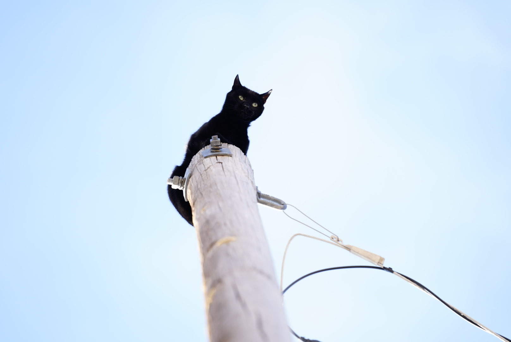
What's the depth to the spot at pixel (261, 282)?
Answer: about 30.9 inches
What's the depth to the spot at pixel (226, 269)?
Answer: about 31.5 inches
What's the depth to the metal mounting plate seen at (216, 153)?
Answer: about 42.7 inches
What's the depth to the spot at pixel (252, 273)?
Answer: about 31.1 inches
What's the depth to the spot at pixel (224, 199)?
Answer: about 36.2 inches
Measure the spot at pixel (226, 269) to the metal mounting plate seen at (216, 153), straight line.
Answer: about 13.5 inches
